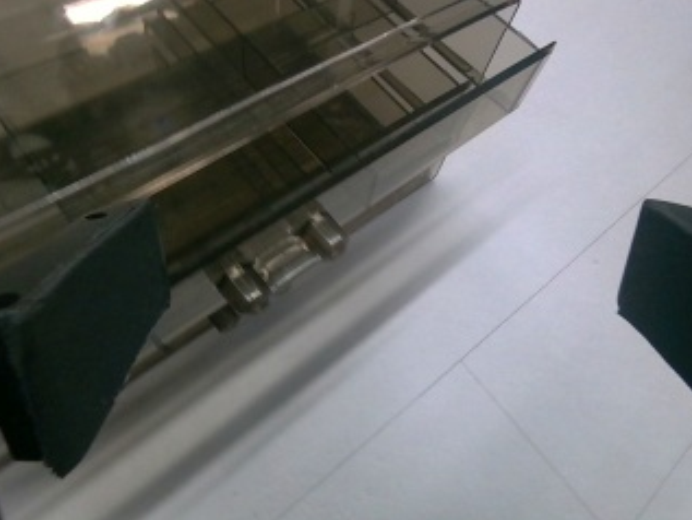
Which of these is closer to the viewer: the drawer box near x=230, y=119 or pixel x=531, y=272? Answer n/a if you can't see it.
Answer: The drawer box near x=230, y=119
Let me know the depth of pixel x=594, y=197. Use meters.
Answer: Approx. 0.254 metres
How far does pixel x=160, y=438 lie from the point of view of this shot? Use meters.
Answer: Approx. 0.180 metres
